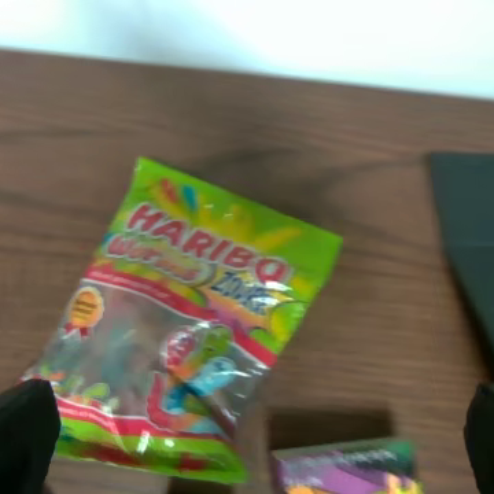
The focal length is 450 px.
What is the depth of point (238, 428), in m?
0.264
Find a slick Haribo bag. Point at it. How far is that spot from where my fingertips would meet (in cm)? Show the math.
Where the fingertips would meet: at (254, 405), depth ~ 9.5 cm
Slick Haribo bag: at (210, 266), depth ~ 26.9 cm
Forward = object depth - fingertip depth = 26.9 - 9.5 = 17.4 cm
Right of the fingertips ~ -2.8 cm
Down from the fingertips ~ -2.2 cm
Straight-line distance = sqrt(forward**2 + right**2 + down**2) = sqrt(17.4**2 + (-2.8)**2 + (-2.2)**2) = 17.8 cm
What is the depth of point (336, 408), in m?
0.275
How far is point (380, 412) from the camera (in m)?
0.277
